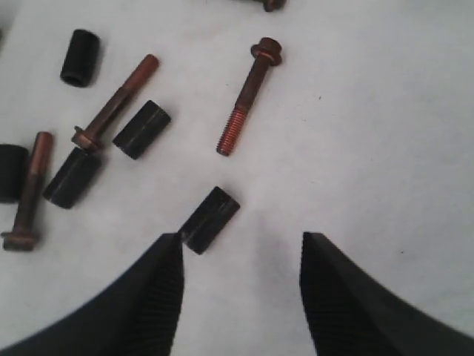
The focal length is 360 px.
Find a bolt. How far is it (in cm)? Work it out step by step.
Pixel: (265, 52)
Edges: (233, 148), (271, 38)
Apparent size = √((271 − 233)² + (148 − 38)²) = 116 px
Actual size ≈ 7.1 cm
Distance = focal length × actual size / apparent size = 360 × 7.1 / 116 = 22.0 cm
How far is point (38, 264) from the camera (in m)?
0.214
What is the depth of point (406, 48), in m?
0.221
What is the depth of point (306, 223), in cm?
19.8
